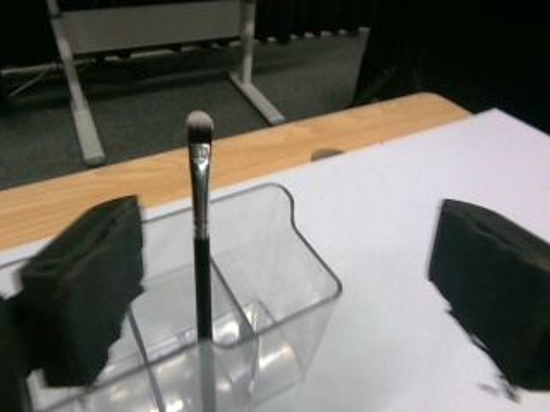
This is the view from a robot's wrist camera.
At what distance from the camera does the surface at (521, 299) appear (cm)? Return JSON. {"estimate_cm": 7.2}
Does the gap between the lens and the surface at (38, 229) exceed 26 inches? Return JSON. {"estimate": false}
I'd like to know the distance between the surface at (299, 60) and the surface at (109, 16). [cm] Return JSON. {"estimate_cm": 110.0}
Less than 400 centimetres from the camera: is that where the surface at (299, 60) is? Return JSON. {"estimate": true}
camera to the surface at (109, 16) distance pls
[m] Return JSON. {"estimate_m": 1.302}
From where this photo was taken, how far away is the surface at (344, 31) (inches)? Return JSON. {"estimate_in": 95.8}
